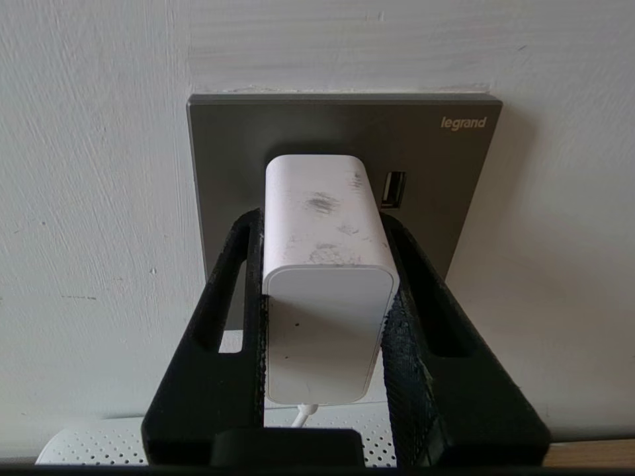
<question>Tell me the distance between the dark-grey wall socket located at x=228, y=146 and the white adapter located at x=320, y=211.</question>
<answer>1.4 inches</answer>
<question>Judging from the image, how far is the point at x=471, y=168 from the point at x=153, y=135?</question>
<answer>3.8 inches</answer>
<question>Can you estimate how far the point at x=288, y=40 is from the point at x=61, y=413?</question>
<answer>7.8 inches</answer>
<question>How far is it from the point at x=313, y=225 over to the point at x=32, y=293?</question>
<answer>4.7 inches</answer>
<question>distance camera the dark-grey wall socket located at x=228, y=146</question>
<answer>4.7 inches</answer>
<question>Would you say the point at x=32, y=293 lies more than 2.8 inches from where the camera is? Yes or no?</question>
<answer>yes</answer>
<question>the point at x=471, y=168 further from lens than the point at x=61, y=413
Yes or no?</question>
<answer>no</answer>
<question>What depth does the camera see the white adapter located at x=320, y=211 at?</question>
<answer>4.2 inches</answer>
